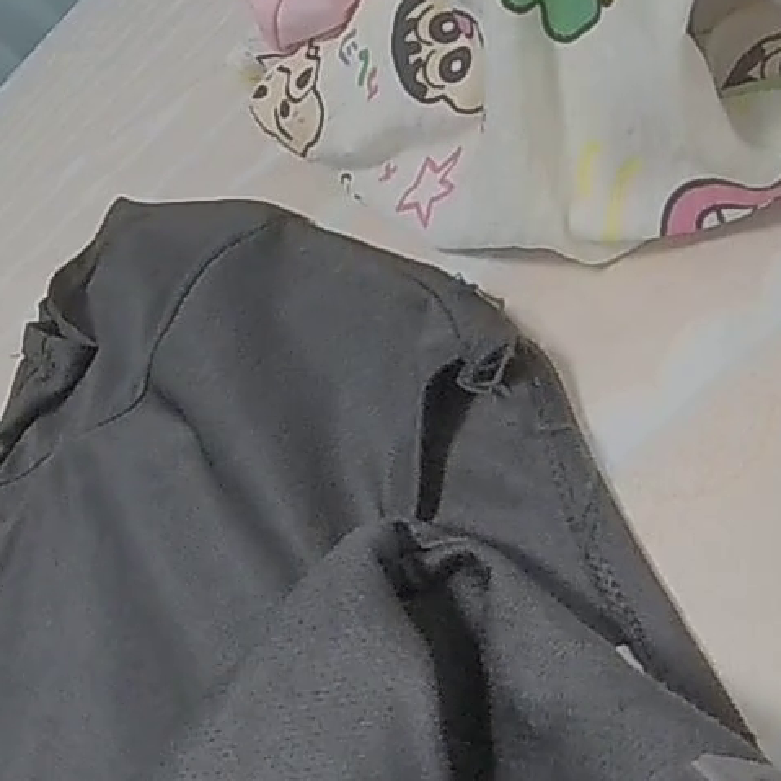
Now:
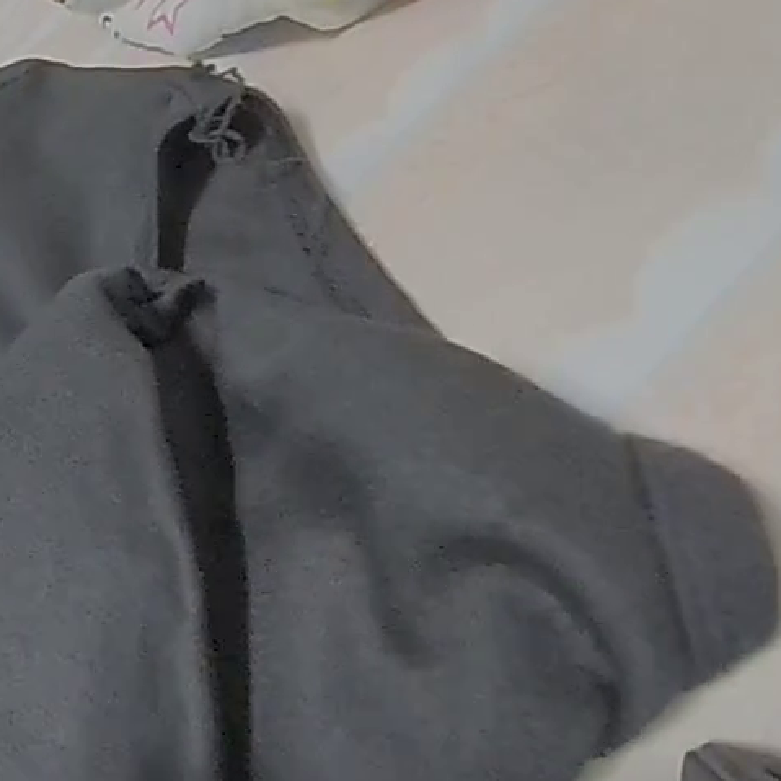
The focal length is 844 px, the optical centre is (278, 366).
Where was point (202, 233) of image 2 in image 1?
[461, 473]
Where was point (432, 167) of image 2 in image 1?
[706, 458]
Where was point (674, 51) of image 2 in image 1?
out of view
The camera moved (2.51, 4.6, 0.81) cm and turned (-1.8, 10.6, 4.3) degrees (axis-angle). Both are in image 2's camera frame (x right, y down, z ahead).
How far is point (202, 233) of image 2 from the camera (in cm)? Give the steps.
Match in image 1: (461, 473)
Lens distortion: small
Without the rotation = (461, 473) rotated by (1.8, -10.6, -4.3) degrees = (308, 436)
Shift in y = 436 - 233 = 203 px
Pixels from centre = 436 - 366 = 70 px
Depth = (focal length · move down - pixels from centre · move ahead) / shift = (844 · 4.6 - 70 · 0.81) / 203 = (3882.4 - 56.7) / 203 = 3825.7 / 203 = 18.8 cm
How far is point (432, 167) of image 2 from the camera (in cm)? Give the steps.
Match in image 1: (706, 458)
Lens distortion: too large to triangulate
Depth by eye ≈ 15.9 cm
